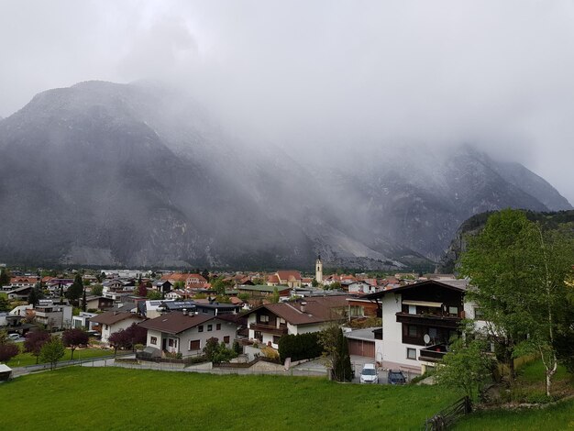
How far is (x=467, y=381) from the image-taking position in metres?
16.2

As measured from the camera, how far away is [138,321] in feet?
216

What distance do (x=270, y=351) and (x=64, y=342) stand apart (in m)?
30.8

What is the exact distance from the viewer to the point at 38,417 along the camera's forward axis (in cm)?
2659

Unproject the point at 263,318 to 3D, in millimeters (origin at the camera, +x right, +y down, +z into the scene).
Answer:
(-2704, 11930, 48469)

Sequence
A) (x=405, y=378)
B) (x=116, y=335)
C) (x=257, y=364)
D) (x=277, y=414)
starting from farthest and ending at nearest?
(x=116, y=335), (x=257, y=364), (x=405, y=378), (x=277, y=414)

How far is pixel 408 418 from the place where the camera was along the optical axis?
17.9 metres

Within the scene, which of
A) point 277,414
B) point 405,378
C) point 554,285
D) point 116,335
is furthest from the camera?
point 116,335

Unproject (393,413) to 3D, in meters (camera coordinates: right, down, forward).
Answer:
(4.92, 9.10, 19.30)

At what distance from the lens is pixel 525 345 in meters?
16.2

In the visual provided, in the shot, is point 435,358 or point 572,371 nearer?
point 572,371

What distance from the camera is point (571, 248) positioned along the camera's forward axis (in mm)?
16688

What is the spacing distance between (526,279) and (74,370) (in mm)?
42899

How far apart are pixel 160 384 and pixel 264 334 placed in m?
16.9

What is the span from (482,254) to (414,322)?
52.2 feet

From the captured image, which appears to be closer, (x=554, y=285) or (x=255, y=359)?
(x=554, y=285)

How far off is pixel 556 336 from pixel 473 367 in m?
4.05

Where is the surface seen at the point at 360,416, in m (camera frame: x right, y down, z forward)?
(3.49, 9.52, 19.83)

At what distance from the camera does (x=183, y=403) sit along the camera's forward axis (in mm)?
25953

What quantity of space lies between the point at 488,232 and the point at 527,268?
273 inches

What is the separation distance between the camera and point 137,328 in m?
54.2

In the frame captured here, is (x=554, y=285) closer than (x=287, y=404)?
Yes

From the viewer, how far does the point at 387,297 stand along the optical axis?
3716 cm
